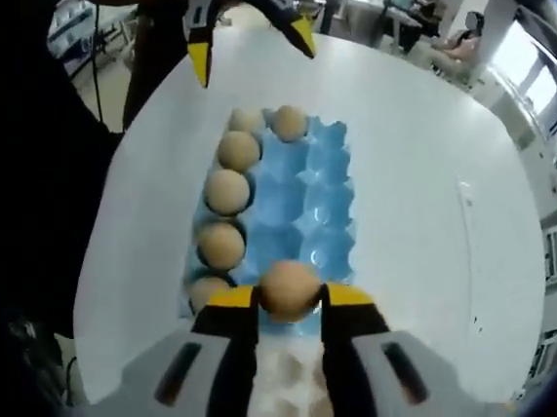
Distance of the sixth from the lens, in inches?
8.7 inches
What would you say the width of the sixth is, in inches?
1.6 inches
What is the Euclidean distance between the blue egg tray located at (322, 205) and the sixth located at (289, 123), in inches?
3.8 inches
